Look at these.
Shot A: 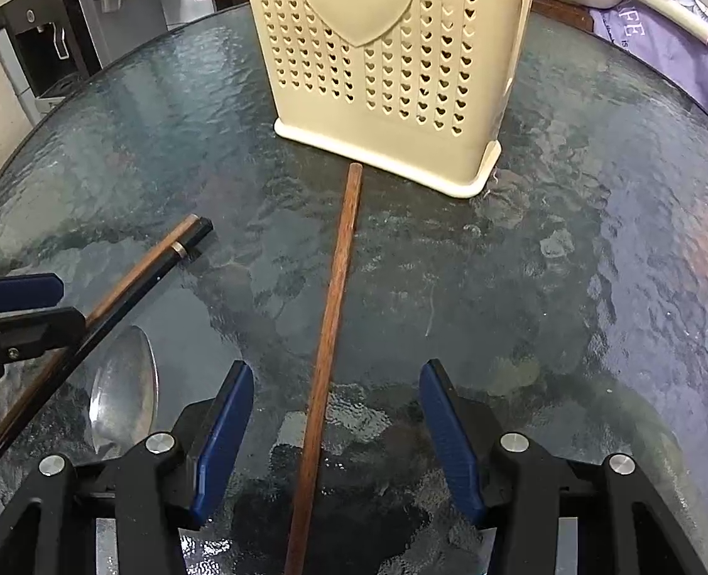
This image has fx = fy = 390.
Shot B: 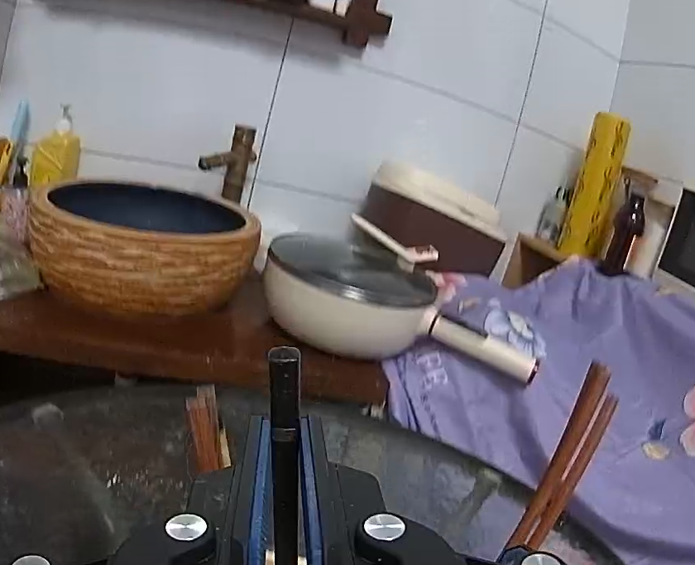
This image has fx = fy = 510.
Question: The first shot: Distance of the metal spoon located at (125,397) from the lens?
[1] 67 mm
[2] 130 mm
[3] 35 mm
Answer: 2

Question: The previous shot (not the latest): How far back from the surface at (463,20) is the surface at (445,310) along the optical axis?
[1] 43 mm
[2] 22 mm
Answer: 1

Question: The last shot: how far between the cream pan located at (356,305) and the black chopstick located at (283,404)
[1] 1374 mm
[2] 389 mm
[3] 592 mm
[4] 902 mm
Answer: 3

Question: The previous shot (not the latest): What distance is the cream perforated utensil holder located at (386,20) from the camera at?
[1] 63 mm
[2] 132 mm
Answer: 2

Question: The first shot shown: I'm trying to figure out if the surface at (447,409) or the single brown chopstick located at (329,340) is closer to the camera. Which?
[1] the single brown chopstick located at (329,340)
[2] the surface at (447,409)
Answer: 2

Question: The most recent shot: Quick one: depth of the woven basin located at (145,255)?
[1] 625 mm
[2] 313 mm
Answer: 1

